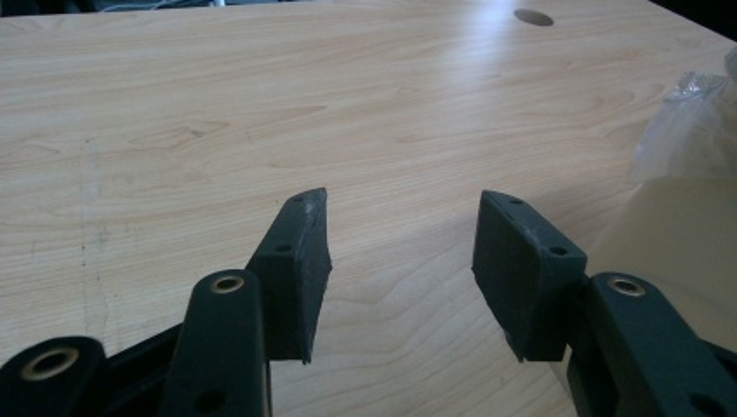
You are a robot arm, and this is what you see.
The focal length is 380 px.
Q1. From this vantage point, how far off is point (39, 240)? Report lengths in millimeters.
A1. That's 189 millimeters.

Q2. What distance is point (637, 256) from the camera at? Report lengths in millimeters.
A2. I'd say 114 millimeters.

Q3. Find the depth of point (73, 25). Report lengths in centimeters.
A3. Maybe 33 centimeters.

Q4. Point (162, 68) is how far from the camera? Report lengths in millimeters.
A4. It's roughly 300 millimeters from the lens.

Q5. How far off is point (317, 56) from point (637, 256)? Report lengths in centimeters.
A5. Roughly 30 centimeters in a straight line.

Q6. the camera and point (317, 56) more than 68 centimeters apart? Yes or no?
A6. No.

